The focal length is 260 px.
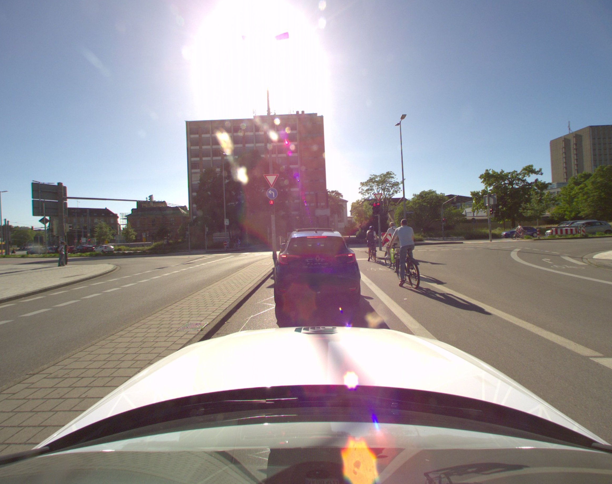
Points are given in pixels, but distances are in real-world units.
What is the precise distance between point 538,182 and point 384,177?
3306cm

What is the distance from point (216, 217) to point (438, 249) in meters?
45.6

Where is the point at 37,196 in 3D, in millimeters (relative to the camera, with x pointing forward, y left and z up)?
(18713, 19262, 3277)

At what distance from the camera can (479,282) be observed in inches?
281

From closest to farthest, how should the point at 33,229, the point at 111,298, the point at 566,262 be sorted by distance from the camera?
the point at 111,298, the point at 566,262, the point at 33,229

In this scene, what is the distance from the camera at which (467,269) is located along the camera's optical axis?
9223mm

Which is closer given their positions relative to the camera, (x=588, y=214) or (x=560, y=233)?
(x=560, y=233)

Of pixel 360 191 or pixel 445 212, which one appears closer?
pixel 445 212

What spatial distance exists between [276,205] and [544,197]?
47778 mm

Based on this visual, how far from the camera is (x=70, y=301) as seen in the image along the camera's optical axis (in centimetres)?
679

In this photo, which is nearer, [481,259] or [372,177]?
[481,259]

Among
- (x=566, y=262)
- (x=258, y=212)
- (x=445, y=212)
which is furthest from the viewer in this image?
(x=258, y=212)

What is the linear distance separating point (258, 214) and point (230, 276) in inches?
1801

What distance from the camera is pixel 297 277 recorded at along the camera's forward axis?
4968mm

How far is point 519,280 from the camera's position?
7.30 metres

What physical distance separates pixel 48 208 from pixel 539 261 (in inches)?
1193

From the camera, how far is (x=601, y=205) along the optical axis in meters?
45.0

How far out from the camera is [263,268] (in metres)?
10.1

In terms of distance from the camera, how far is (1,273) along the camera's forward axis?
15.8 meters

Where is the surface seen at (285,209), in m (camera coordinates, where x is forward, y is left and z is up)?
(60.21, 4.74, 7.62)

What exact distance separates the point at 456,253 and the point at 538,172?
43.0 meters

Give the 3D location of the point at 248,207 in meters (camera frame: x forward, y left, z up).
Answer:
(51.76, 11.73, 7.04)

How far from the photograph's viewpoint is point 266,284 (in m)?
7.54
